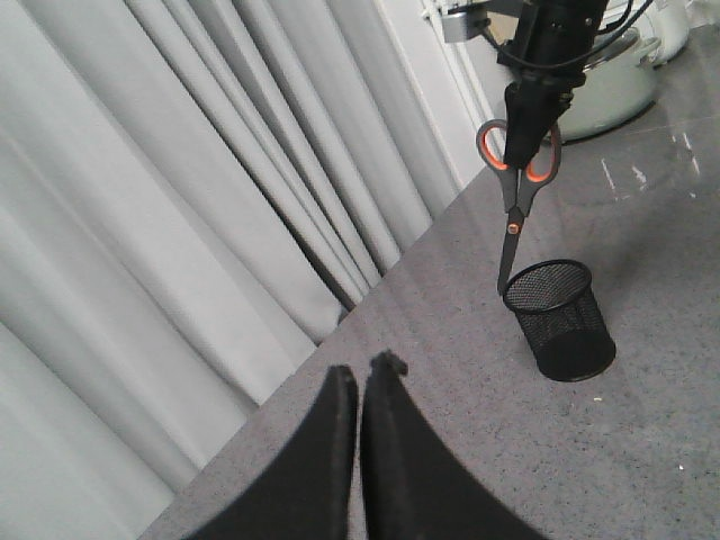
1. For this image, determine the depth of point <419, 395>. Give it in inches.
Roughly 25.8 inches
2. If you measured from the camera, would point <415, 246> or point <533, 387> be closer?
Point <533, 387>
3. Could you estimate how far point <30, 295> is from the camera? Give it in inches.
Roughly 24.4 inches
